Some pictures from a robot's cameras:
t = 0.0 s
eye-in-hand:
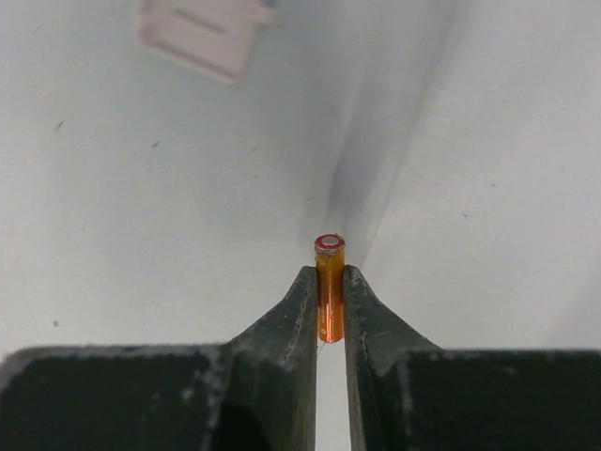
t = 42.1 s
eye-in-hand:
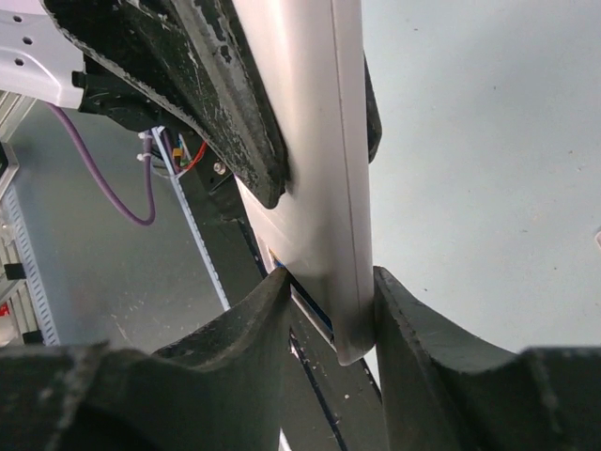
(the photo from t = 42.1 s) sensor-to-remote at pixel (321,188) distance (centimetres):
8.1
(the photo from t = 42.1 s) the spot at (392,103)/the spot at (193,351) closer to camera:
spot at (193,351)
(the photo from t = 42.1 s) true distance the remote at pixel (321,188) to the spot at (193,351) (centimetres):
3.9
